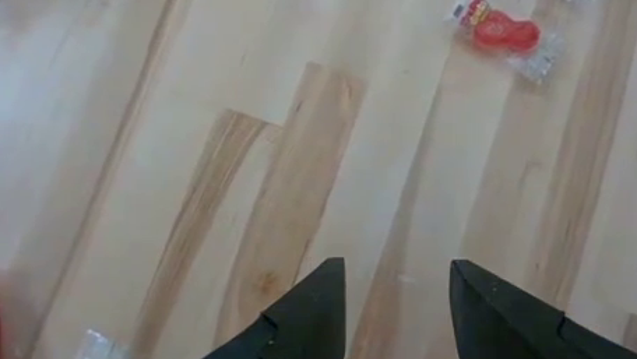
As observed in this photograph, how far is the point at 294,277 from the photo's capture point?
11.21 inches

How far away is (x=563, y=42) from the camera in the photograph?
297mm

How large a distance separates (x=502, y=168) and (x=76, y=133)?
0.277 metres

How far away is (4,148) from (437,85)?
0.283 metres

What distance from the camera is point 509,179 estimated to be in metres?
0.286

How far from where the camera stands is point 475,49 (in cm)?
30.0

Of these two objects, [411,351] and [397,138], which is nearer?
[411,351]

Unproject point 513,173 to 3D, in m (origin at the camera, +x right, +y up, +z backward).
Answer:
(0.128, 0.004, -0.286)

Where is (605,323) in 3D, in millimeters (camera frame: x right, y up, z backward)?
(183, -92, -268)

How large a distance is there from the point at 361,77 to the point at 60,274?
0.747 ft

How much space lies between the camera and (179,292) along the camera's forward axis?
287 mm

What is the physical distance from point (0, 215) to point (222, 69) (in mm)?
168

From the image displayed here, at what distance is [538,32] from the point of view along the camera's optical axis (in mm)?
293

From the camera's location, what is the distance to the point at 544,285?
27.4 cm

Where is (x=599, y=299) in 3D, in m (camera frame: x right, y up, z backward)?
(0.181, -0.077, -0.271)

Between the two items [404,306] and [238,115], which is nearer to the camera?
[404,306]

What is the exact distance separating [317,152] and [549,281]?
0.171 m

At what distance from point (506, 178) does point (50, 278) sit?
29.6 centimetres

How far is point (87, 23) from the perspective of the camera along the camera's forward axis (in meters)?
0.318

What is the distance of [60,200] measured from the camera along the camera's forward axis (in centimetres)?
30.0

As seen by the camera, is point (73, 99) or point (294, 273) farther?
point (73, 99)
